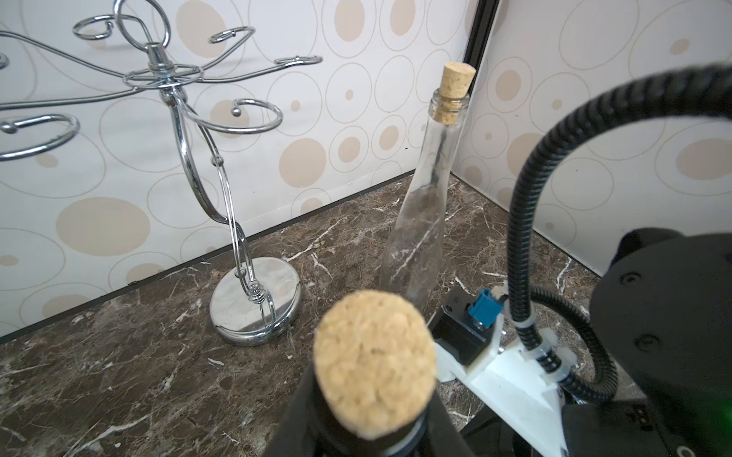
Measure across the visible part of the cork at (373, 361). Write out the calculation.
Actual size ≈ 2.7 cm
Edge pixels: (320, 386), (431, 335)
Size in pixels = √((431 − 320)² + (386 − 335)²) = 122 px
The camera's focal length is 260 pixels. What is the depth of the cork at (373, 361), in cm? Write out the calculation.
Depth = focal length × actual size ÷ size in pixels = 260 × 2.7 ÷ 122 = 5.8 cm
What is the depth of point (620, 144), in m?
0.45
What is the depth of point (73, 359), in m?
0.36
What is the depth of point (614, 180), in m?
0.47
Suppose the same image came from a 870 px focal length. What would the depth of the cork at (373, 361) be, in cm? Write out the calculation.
Depth = focal length × actual size ÷ size in pixels = 870 × 2.7 ÷ 122 = 19.3 cm
